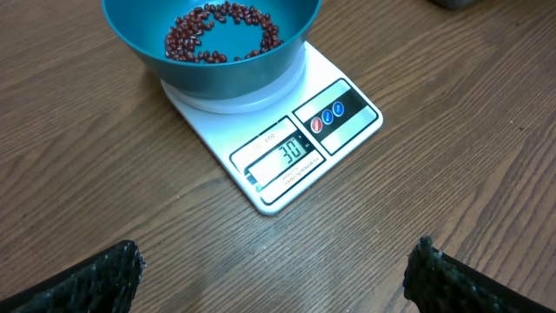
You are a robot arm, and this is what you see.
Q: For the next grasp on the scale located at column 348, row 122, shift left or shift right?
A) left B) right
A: B
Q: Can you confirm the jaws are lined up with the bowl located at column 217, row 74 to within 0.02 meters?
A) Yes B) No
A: B
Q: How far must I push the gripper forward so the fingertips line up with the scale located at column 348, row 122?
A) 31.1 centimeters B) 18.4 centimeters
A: B
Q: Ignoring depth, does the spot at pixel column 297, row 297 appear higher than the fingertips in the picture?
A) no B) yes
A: A
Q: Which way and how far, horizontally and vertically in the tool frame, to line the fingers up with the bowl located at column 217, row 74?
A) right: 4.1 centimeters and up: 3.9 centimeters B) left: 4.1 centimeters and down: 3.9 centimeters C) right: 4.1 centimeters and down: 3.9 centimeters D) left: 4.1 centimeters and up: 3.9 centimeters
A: D
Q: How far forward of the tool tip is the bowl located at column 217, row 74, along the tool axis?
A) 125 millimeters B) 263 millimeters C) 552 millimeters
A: A
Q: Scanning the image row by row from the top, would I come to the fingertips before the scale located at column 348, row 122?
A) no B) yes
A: A
